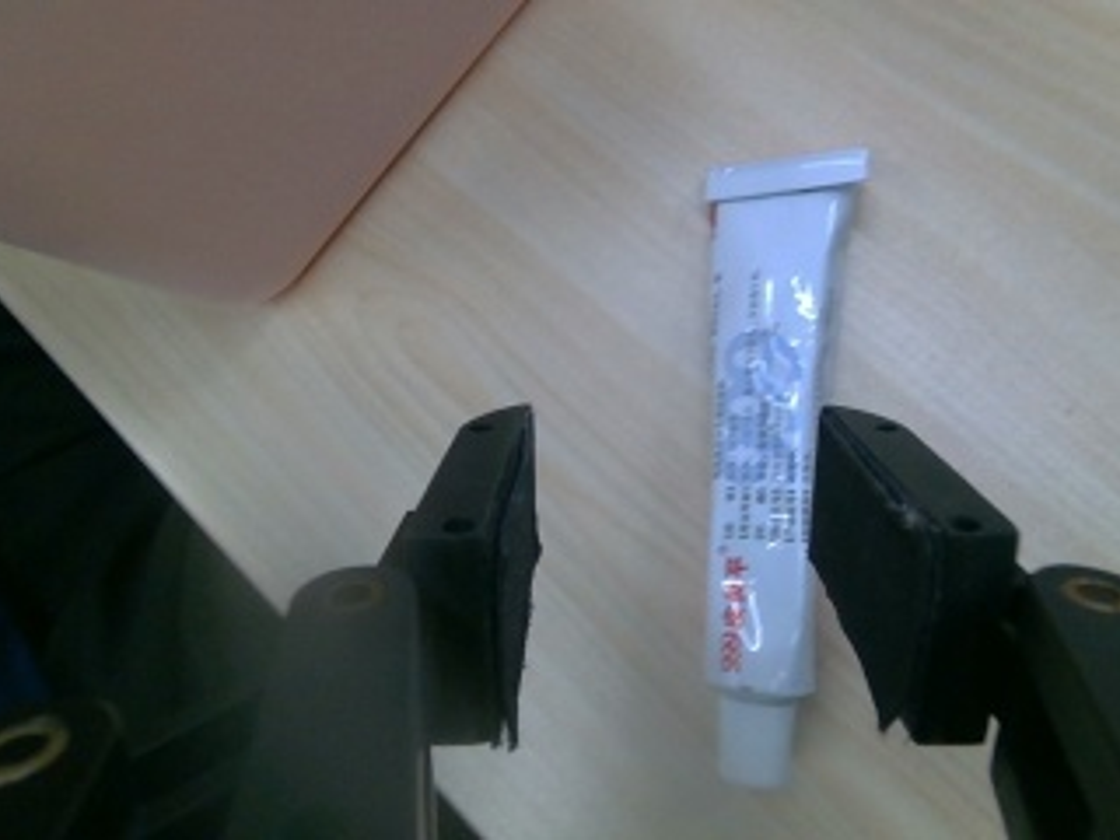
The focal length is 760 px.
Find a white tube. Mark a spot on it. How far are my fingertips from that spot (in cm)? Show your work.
Where the fingertips would meet: at (667, 478), depth ≈ 11.2 cm
White tube: at (768, 474), depth ≈ 15.0 cm
Forward = object depth − fingertip depth = 15.0 − 11.2 = 3.8 cm
Right of the fingertips ≈ 2.3 cm
Down from the fingertips ≈ 0.2 cm
Total distance = √(forward² + right² + down²) = √(3.8² + 2.3² + 0.2²) = 4.4 cm
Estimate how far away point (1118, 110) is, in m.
0.154
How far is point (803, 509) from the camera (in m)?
0.147
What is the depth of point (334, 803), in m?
0.049
